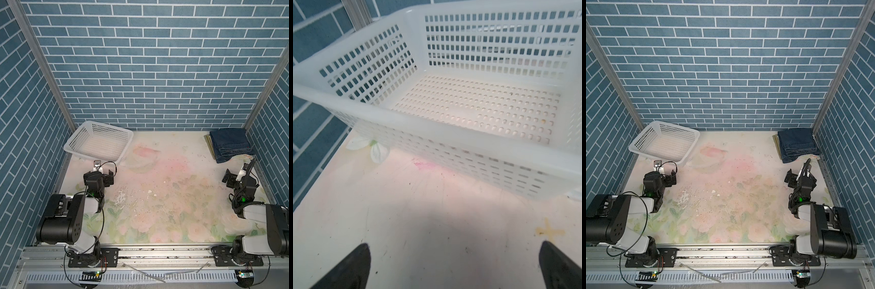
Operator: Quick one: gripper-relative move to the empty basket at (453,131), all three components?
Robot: 0.1 cm right, 4.9 cm up and 3.6 cm forward, gripper frame.
